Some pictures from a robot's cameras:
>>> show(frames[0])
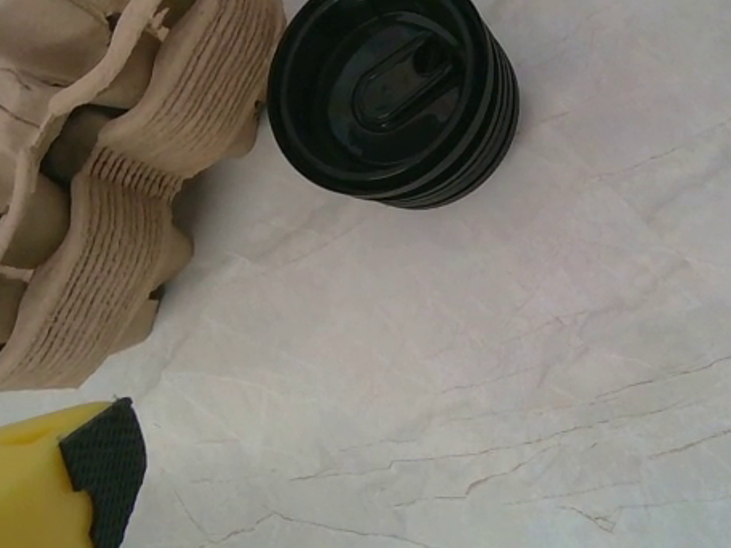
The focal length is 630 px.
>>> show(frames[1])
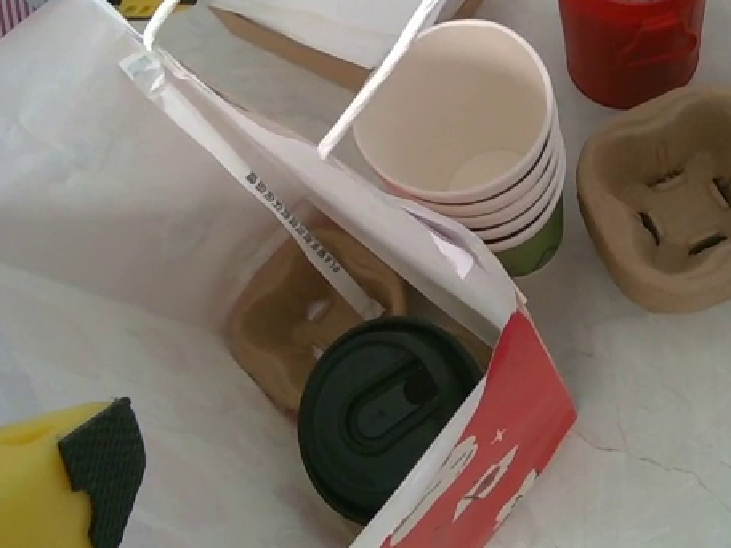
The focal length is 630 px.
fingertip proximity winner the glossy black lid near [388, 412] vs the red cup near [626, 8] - the glossy black lid
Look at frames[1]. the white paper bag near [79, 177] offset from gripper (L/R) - left by 6.3 inches
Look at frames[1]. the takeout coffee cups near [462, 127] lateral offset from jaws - right by 0.4 inches
